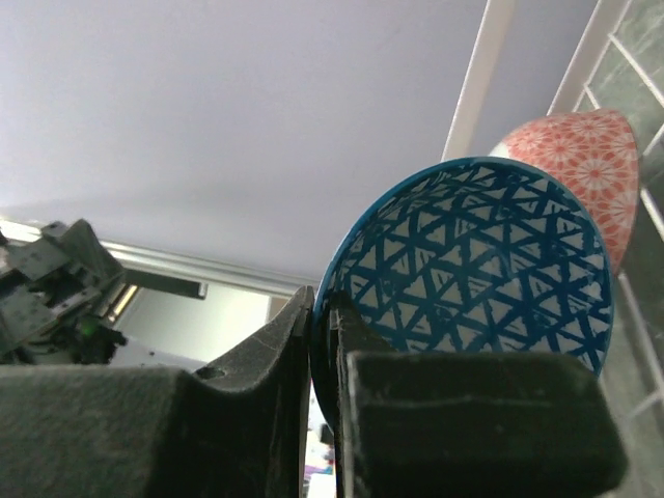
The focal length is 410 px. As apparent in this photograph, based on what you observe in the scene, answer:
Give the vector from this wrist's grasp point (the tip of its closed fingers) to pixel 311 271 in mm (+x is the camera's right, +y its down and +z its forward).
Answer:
(-45, 27, 554)

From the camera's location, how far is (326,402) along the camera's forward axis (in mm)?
113

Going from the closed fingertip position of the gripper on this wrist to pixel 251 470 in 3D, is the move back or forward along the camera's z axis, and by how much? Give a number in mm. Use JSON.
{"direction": "back", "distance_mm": 104}

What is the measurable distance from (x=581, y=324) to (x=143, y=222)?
0.677 meters

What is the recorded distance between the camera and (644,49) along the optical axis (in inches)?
10.02

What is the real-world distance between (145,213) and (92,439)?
2.317 ft

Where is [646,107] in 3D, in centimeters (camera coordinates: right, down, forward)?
(18.4, -8.3, 24.1)

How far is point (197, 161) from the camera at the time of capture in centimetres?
55.7

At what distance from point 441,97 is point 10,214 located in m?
0.780

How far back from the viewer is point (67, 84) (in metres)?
0.494

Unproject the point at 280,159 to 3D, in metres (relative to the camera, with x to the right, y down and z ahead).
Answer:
(-0.077, -0.113, 0.531)

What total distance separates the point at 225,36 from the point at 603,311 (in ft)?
1.387

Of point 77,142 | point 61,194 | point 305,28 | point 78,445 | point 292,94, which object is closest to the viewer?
point 78,445

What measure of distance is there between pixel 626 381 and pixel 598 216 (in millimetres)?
95

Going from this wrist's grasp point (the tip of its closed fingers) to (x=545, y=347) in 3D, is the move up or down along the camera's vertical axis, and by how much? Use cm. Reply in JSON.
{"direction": "down", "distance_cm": 2.5}

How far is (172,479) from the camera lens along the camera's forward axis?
0.093ft

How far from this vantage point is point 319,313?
0.397 ft

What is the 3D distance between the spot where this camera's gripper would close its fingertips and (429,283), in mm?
45

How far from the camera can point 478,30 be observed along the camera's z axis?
0.372m

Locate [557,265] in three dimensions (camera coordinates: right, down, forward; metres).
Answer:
(0.091, 0.008, 0.169)

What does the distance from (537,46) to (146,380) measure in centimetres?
43.8

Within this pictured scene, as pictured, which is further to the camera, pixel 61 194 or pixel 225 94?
pixel 61 194

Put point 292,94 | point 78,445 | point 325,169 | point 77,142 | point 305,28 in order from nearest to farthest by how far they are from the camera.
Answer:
point 78,445 < point 305,28 < point 292,94 < point 325,169 < point 77,142

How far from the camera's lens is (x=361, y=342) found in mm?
91

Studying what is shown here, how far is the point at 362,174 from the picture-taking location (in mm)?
527

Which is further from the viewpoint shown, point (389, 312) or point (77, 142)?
point (77, 142)

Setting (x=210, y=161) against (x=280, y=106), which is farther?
(x=210, y=161)
